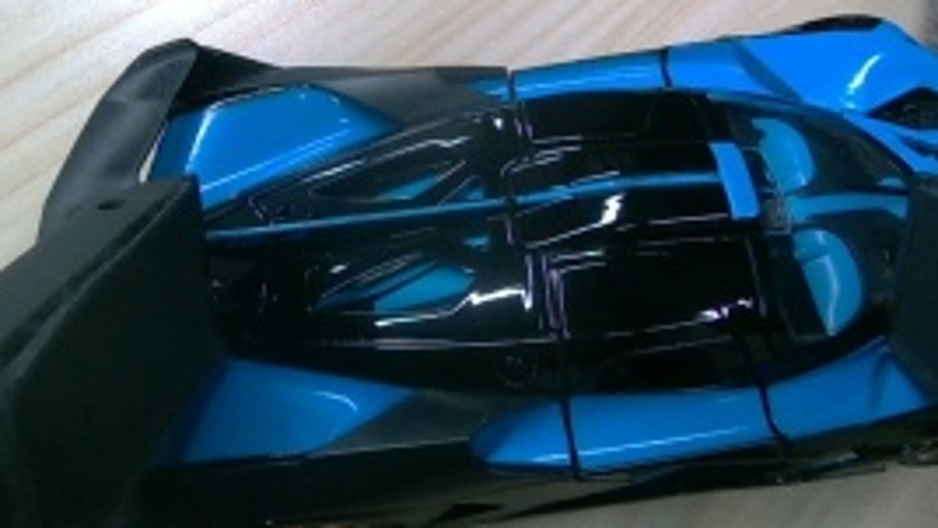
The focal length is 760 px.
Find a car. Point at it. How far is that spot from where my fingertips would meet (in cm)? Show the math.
Where the fingertips would meet: pixel (540, 211), depth: about 11.4 cm
Car: pixel (554, 257), depth: about 8.8 cm
Ahead = object depth - fingertip depth = 8.8 - 11.4 = -2.6 cm
Right of the fingertips: about -0.1 cm
Down from the fingertips: about 0.4 cm
Total distance = sqrt(ahead^2 + right^2 + down^2) = sqrt((-2.6)^2 + (-0.1)^2 + 0.4^2) = 2.6 cm
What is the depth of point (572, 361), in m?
0.085
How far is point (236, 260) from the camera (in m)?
0.088
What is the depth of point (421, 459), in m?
0.081
